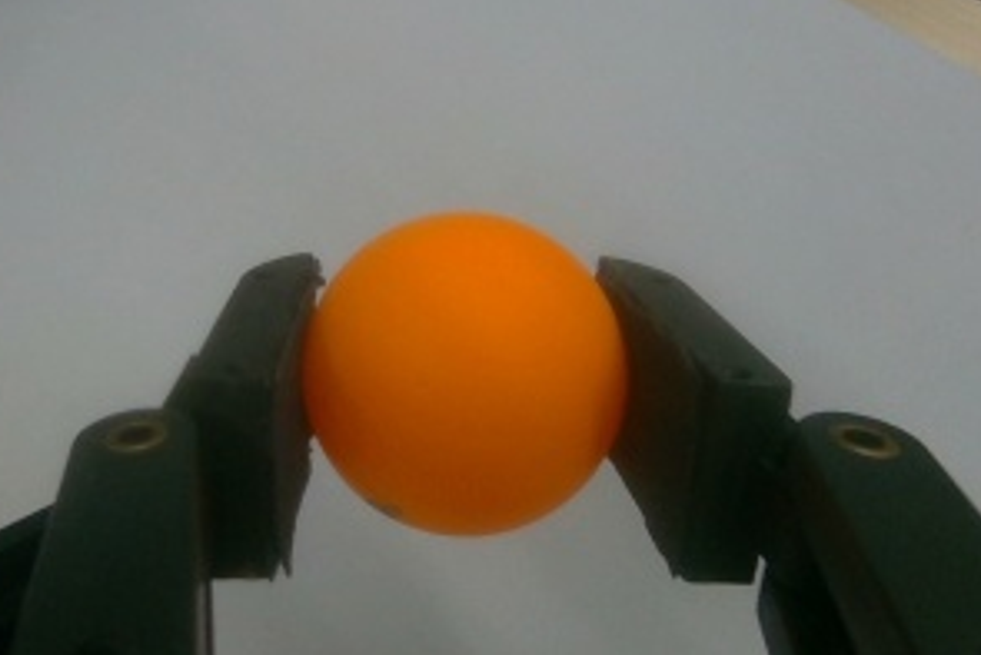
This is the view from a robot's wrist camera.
Prompt: How wide is the orange ball where the fingers would close on it (centimetres)? Number only.
Response: 3.6

Prompt: What's the range from the camera to the orange ball (centimetres)? Number only.
Response: 7.4

